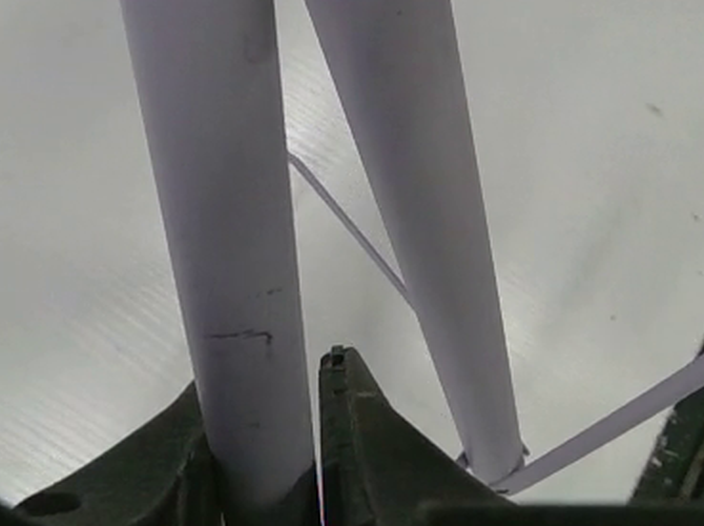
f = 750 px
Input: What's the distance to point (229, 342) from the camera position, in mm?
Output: 91 millimetres
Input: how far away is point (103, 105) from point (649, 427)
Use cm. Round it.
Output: 33 centimetres
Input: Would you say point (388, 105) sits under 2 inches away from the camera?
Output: Nope
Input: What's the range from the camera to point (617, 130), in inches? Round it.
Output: 17 inches
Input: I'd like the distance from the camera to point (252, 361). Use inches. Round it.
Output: 4 inches
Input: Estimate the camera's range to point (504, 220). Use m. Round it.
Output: 0.41 metres
